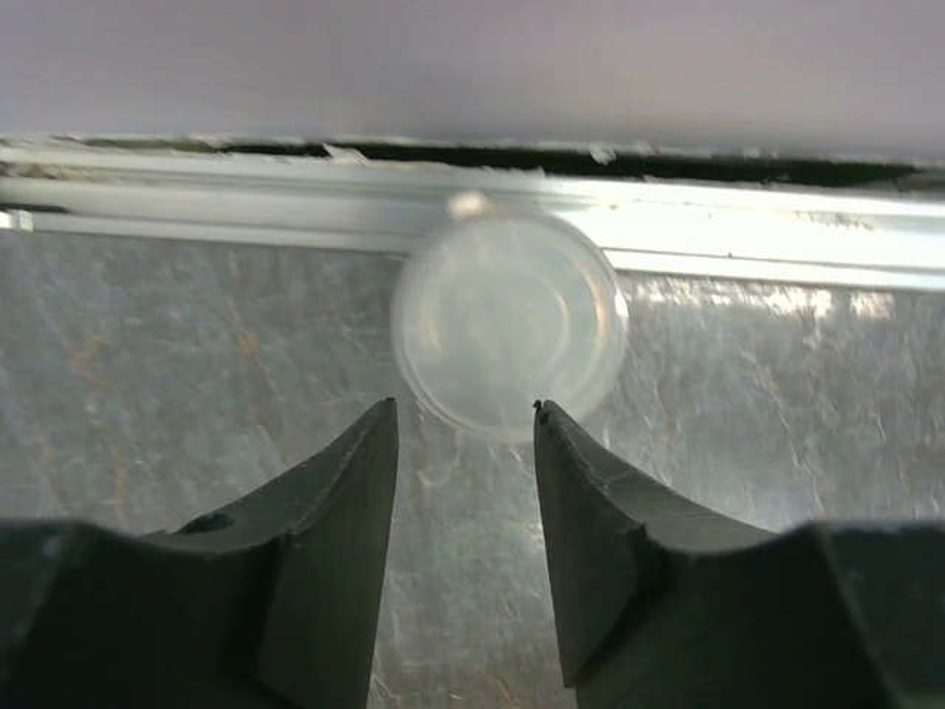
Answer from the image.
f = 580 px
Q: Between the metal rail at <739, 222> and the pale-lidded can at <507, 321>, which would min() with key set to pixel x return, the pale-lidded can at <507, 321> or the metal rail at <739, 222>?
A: The pale-lidded can.
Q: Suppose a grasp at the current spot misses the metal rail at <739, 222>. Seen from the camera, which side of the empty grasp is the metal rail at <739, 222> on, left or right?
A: Right.
